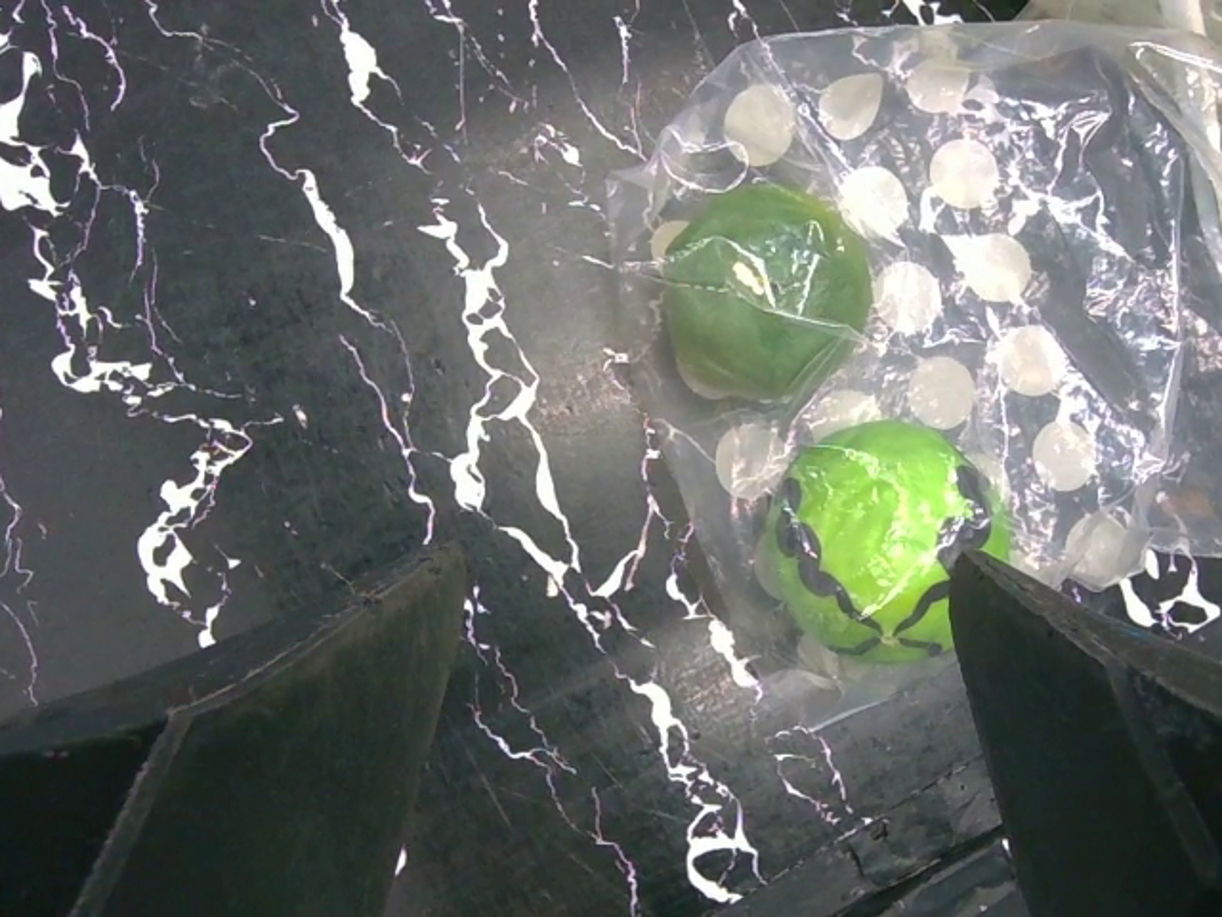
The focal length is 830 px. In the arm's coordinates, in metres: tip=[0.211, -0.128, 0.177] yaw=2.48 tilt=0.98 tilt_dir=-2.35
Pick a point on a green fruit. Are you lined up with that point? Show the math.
Green fruit: at (768, 276)
Spot straight below the gripper: (636, 552)
Gap right in the picture ~ 0.037 m
Gap up in the picture ~ 0.088 m
Picture right, in the arm's axes = (cos(yaw), sin(yaw)) = (cos(2.48), sin(2.48)) = (-0.789, 0.614)
Picture up, in the arm's axes = (-sin(yaw), cos(yaw)) = (-0.614, -0.789)
Move = gap right * picture right + gap up * picture up = 0.037 * (-0.789, 0.614) + 0.088 * (-0.614, -0.789) = (-0.083, -0.047) m
Target = tip + move = (0.211, -0.128) + (-0.083, -0.047) = (0.128, -0.175) m
Length of the move = sqrt((-0.083)**2 + (-0.047)**2) = 0.095 m
Lined up (within 0.02 m)? 0.095 >= 0.02, so no
